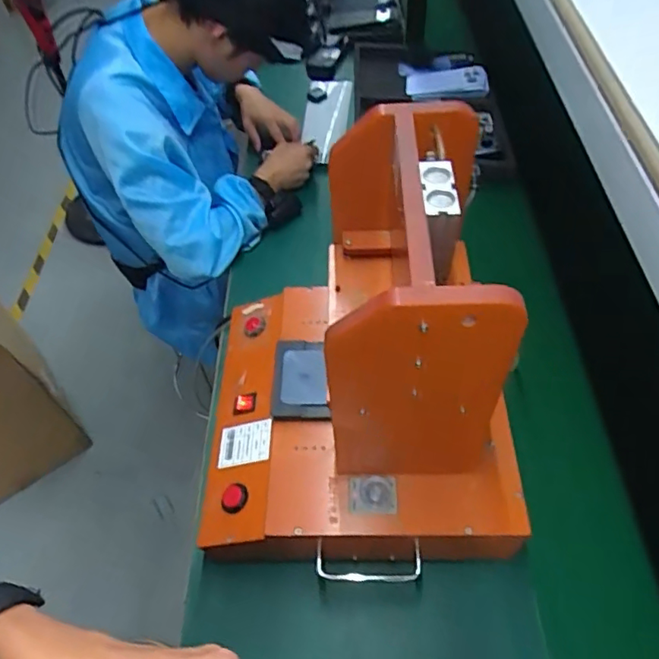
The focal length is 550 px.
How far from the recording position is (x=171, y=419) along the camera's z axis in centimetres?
163.0

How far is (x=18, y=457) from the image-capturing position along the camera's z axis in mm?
1233

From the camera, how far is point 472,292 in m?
0.356

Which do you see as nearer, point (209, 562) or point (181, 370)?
point (209, 562)

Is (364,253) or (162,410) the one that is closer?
(364,253)

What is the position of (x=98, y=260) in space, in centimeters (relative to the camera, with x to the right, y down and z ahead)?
(-86.6, -26.0, 204.4)

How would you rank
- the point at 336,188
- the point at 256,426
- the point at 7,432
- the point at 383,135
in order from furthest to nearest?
the point at 7,432 > the point at 256,426 > the point at 336,188 > the point at 383,135

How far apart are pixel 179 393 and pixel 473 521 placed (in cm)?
127.8

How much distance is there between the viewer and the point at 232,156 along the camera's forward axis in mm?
1091

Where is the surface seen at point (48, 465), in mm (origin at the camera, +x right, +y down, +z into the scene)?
(-671, 323, 1302)

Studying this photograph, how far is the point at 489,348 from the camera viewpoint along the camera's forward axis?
1.280ft

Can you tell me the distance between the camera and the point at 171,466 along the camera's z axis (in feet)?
5.077

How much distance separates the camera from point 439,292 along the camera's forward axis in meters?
0.357

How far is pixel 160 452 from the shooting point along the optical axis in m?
1.578

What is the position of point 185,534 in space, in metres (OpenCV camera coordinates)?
(-0.387, 0.550, 1.468)

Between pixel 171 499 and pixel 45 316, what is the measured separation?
2.936 feet

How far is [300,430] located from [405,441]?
0.476 ft

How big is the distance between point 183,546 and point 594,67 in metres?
1.419

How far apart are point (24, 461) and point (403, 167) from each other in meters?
1.181

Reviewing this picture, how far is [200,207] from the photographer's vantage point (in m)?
0.870

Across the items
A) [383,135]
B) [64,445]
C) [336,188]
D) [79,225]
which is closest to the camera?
[383,135]

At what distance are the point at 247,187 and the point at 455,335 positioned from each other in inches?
24.68
